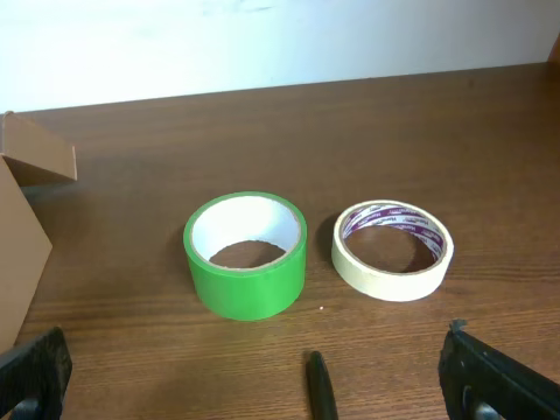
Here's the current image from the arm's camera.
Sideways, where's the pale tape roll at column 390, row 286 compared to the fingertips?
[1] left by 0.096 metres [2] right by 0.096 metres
[2]
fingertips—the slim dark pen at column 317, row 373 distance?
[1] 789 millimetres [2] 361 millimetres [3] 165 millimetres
[3]
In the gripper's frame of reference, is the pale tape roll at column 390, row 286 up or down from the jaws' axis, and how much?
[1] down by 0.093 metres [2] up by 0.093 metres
[1]
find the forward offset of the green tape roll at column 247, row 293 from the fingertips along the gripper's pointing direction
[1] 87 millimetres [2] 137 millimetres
[2]
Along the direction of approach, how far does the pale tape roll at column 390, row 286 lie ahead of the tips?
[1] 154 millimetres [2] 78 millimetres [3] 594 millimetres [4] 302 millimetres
[1]
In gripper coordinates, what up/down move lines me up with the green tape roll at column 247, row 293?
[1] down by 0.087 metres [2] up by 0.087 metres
[1]
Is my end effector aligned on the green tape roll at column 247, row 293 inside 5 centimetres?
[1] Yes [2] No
[2]
